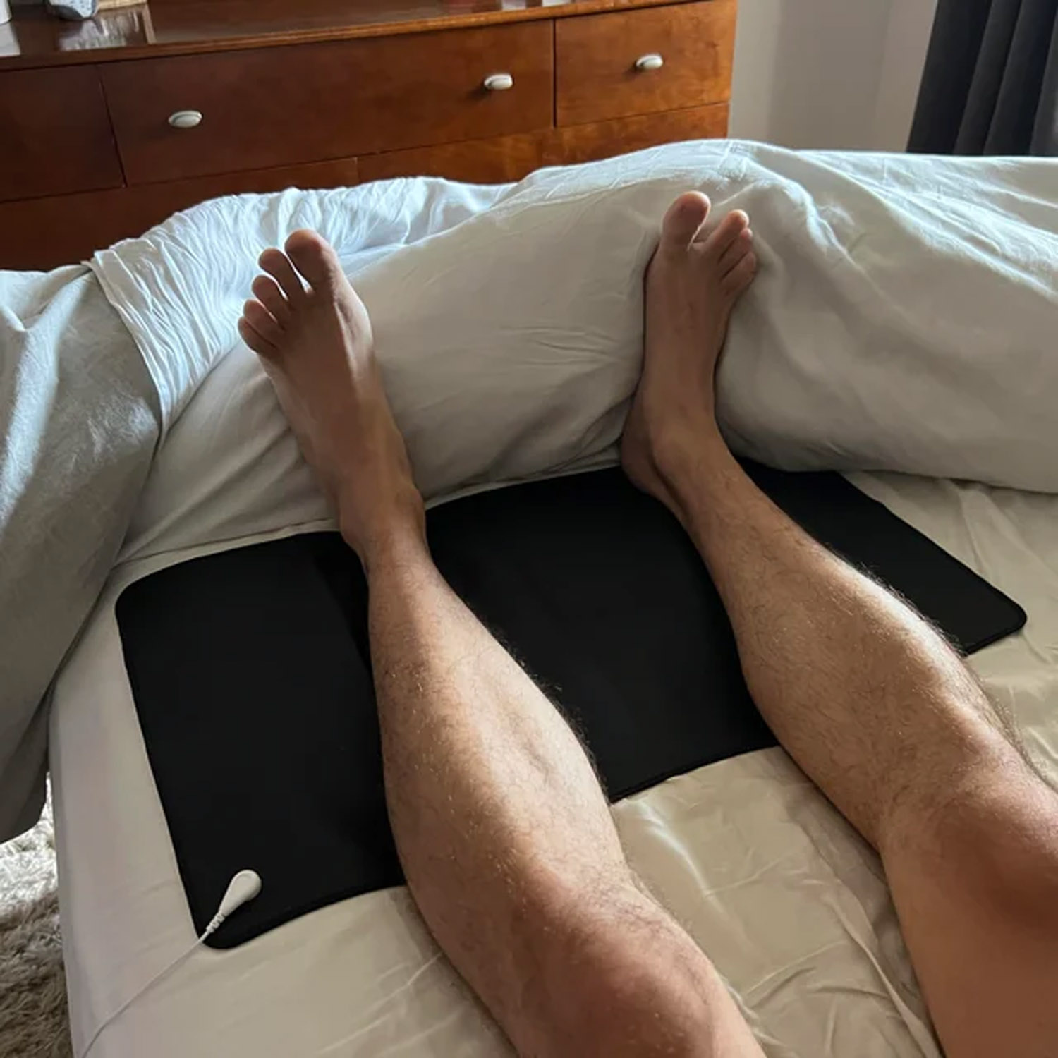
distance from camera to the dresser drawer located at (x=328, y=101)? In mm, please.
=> About 2339mm
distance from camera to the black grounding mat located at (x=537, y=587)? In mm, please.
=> About 1446mm
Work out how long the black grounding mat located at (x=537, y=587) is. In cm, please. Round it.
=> About 68cm
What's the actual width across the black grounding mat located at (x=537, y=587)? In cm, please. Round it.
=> About 30cm
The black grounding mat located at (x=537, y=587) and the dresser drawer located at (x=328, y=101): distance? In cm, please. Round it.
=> About 115cm
